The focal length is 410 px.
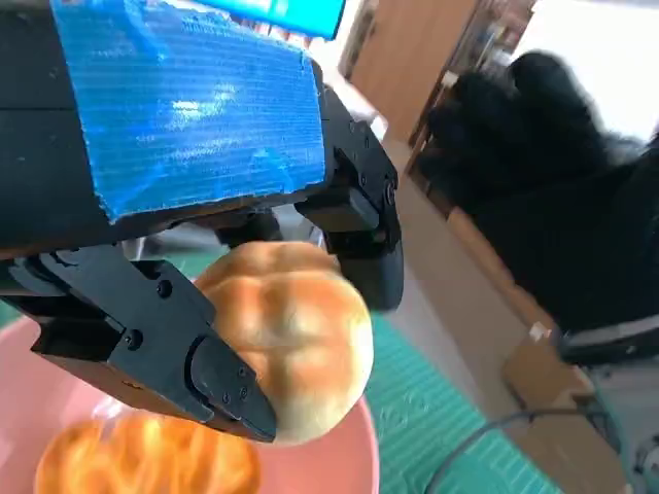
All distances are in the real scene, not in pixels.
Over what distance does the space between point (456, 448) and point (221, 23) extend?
1.238ft

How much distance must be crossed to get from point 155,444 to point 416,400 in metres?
0.241

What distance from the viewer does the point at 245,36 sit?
0.067 meters

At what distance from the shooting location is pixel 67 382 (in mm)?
225

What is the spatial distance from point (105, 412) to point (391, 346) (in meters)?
0.285

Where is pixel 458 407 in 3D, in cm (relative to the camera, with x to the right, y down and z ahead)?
(12.8, 15.5, 39.4)

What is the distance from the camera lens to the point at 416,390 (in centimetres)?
39.4

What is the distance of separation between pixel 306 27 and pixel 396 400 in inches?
44.66

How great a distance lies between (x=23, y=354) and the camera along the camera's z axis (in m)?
0.194

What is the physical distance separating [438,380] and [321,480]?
227 millimetres

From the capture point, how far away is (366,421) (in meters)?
0.227

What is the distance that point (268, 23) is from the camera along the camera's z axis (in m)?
1.108

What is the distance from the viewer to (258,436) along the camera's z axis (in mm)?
102

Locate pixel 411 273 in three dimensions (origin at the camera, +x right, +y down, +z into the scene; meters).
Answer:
(0.440, 0.124, 2.135)

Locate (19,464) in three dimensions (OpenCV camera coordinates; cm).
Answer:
(-14.1, 9.8, 18.3)

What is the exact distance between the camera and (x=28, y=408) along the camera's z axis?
196 mm

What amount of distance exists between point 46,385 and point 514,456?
37.3 centimetres

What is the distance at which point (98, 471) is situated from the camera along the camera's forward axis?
19.9 centimetres
